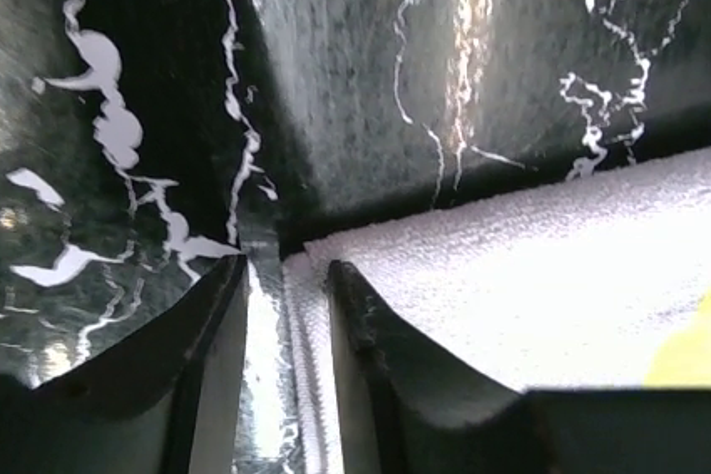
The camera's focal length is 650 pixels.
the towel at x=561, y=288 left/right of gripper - right
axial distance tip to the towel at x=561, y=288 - 0.015 metres
